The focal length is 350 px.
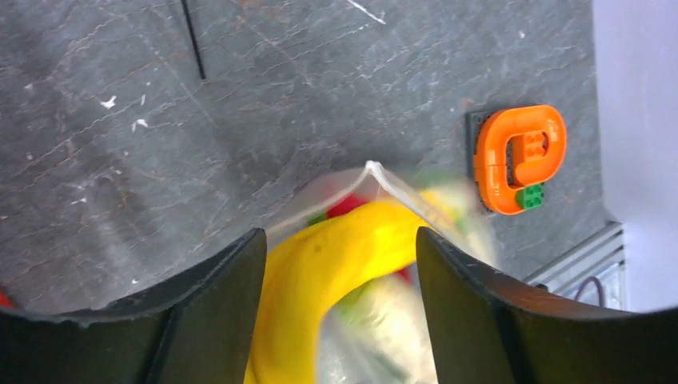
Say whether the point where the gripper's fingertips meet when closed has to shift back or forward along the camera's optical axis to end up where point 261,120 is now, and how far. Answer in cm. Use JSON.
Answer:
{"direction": "forward", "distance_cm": 15.7}

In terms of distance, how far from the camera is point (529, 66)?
1.448 feet

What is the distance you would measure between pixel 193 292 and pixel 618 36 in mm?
641

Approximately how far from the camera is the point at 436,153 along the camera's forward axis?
395mm

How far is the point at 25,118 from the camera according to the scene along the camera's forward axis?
238mm

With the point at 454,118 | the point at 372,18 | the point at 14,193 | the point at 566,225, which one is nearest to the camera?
the point at 14,193

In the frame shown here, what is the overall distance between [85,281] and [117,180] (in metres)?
0.082

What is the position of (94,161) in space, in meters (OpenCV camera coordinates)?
(-0.188, -0.024, 0.258)

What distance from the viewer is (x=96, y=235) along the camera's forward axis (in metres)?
0.265

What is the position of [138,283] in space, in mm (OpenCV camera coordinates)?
(-169, 74, 282)

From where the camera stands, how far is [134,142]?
26.7cm

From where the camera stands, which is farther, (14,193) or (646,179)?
(646,179)

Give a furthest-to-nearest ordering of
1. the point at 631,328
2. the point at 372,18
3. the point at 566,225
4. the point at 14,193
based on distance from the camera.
the point at 566,225
the point at 372,18
the point at 14,193
the point at 631,328

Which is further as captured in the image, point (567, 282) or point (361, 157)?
point (567, 282)

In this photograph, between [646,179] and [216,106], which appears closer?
[216,106]

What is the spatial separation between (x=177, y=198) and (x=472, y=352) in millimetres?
267

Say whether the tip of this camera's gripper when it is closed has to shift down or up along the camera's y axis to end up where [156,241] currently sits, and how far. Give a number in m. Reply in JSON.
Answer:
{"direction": "down", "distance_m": 0.021}

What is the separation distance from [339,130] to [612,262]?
0.562m

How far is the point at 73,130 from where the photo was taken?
0.250 m

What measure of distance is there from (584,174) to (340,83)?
42.5 cm

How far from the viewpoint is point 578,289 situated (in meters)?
0.557

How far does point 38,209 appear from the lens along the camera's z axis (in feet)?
0.812

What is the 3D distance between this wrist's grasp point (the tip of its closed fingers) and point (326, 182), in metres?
0.195

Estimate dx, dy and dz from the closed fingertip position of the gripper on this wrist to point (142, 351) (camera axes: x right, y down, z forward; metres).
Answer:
(-0.032, 0.008, -0.092)

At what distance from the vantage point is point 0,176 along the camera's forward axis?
0.776 feet

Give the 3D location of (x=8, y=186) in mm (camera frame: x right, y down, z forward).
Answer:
(-234, -5, 239)

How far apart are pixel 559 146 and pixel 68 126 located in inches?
20.20
